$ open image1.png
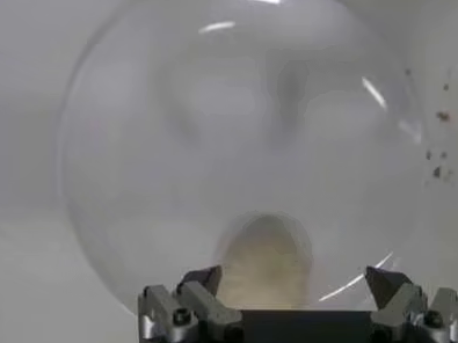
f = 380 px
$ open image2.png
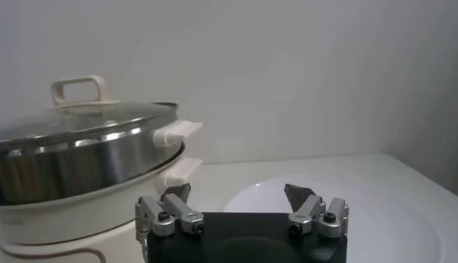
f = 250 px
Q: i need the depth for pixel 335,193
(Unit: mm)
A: 511
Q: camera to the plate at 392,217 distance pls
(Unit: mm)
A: 416
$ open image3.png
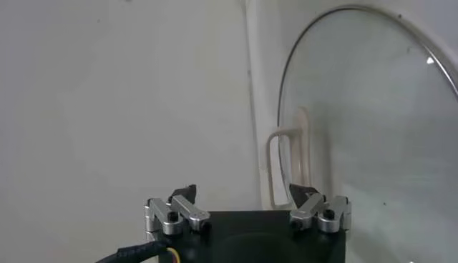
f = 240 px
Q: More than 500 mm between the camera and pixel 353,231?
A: No.
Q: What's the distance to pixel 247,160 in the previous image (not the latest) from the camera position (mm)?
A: 737
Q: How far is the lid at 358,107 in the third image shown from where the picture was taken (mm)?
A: 190
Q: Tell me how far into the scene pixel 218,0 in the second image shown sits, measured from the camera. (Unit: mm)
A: 646
